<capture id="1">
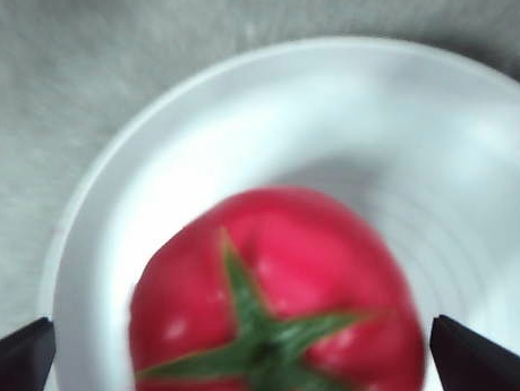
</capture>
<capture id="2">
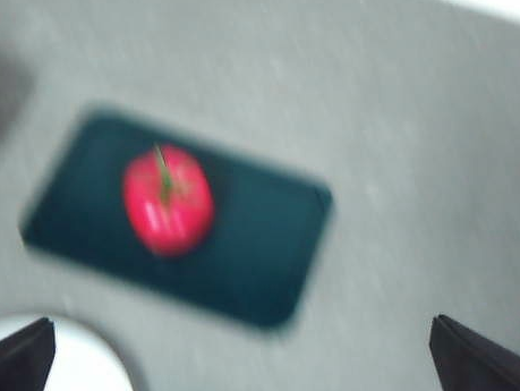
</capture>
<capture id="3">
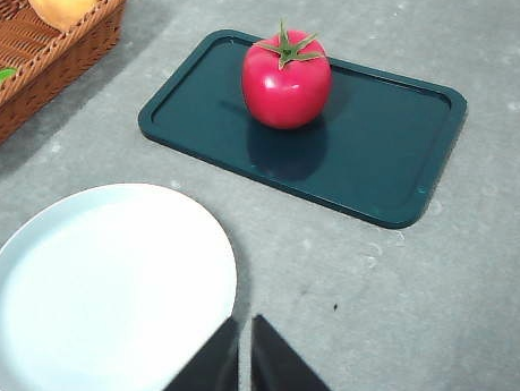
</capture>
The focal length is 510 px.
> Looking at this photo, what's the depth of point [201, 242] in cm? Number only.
38
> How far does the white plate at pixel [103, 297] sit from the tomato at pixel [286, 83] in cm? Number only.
22
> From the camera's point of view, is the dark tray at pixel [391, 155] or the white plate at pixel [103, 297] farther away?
dark tray
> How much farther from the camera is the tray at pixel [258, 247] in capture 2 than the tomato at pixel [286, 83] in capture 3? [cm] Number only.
7
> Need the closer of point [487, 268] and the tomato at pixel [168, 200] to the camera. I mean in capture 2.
tomato at pixel [168, 200]
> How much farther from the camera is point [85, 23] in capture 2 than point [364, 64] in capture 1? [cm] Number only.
40
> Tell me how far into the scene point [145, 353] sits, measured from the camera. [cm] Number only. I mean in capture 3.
34
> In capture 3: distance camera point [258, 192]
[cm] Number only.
43
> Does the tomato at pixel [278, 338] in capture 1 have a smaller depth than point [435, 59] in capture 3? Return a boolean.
True
